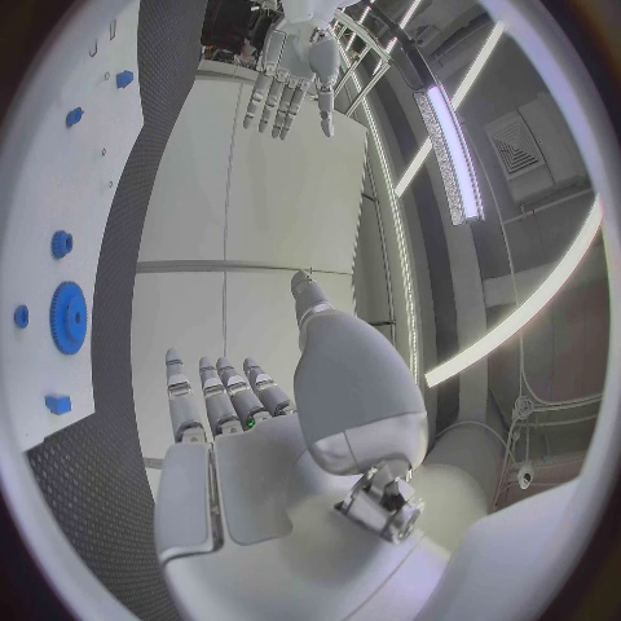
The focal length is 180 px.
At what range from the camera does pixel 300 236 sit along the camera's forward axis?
89.2 cm

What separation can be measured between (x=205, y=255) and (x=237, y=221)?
0.20 metres

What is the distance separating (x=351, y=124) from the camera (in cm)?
104.6

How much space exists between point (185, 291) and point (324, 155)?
100.6 cm

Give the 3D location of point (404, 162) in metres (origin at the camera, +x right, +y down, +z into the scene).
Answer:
(1.292, -1.548, 1.744)

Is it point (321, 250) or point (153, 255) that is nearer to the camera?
point (153, 255)

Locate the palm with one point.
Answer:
(259,480)

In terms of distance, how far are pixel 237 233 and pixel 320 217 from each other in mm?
453

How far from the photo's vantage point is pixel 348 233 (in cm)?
99.7

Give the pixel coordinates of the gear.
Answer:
(69, 317)

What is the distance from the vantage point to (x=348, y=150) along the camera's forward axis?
102.5 cm

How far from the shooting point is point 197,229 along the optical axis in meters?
0.68

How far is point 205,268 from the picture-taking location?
699mm

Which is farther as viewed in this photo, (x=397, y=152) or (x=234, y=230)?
(x=397, y=152)

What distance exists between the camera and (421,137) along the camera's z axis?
1488 millimetres

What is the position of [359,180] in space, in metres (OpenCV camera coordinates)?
(0.374, -0.722, 1.049)

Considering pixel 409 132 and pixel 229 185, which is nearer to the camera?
pixel 229 185

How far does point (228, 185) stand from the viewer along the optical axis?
2.418 ft

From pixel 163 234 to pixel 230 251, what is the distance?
33.9 centimetres
